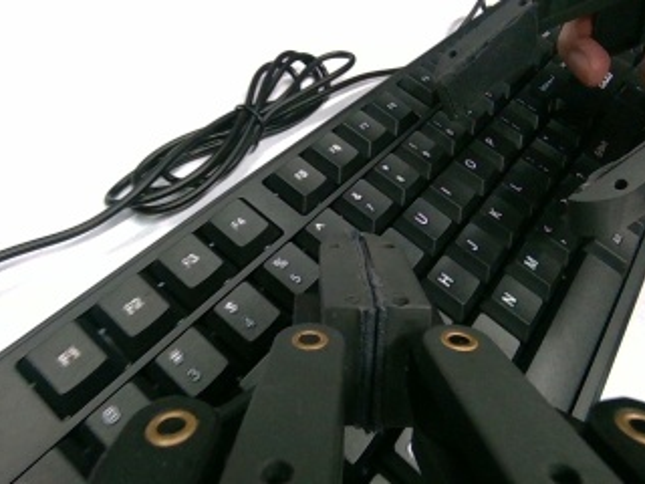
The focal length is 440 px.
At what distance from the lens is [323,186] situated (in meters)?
0.149

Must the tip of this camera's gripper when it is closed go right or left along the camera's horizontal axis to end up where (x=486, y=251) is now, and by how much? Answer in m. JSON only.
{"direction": "right", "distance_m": 0.046}

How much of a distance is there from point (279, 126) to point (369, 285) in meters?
0.124

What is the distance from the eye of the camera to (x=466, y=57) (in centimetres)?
15.0

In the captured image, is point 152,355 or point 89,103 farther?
point 89,103

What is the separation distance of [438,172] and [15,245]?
15.0cm

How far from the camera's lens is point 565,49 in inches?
6.62

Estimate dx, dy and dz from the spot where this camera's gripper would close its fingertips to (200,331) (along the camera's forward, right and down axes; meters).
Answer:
(0.000, -0.040, 0.016)

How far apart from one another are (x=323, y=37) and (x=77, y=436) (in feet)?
0.713

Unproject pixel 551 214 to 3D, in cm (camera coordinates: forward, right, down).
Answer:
(16.3, 8.5, -1.0)

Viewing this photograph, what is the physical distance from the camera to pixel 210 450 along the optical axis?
0.049 m

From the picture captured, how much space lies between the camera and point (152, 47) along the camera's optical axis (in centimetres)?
20.9

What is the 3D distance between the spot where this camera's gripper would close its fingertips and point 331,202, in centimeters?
4.1

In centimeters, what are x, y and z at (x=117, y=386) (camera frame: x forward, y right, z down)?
(10.4, -4.9, 3.5)

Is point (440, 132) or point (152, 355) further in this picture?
point (440, 132)

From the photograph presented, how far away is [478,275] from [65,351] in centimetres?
11.9

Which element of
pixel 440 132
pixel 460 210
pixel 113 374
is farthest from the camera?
pixel 440 132

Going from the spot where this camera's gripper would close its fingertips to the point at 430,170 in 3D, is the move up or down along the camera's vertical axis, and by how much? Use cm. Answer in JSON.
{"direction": "up", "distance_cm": 3.4}

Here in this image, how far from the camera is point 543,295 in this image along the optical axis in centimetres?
14.2

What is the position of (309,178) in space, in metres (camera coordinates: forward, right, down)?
(0.148, -0.004, -0.021)

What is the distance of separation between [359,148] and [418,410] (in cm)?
11.4

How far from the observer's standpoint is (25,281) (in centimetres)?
13.4

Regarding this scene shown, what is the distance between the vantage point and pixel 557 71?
0.221 meters

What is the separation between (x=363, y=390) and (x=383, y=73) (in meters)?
0.182

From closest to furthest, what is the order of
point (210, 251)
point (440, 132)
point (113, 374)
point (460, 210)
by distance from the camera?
1. point (113, 374)
2. point (210, 251)
3. point (460, 210)
4. point (440, 132)

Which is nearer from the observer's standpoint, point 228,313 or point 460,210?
point 228,313

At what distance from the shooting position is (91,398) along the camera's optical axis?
103mm
